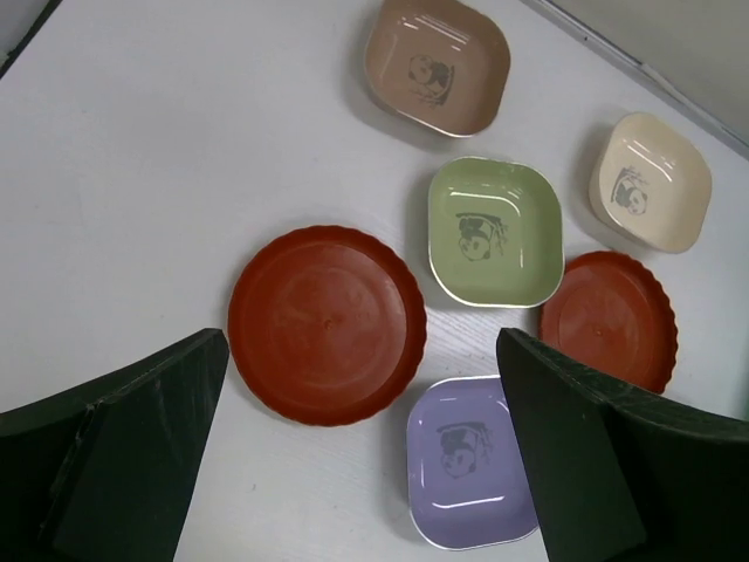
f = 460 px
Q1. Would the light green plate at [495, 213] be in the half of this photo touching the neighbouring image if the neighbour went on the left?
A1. no

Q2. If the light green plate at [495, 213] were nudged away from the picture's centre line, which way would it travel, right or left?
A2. right

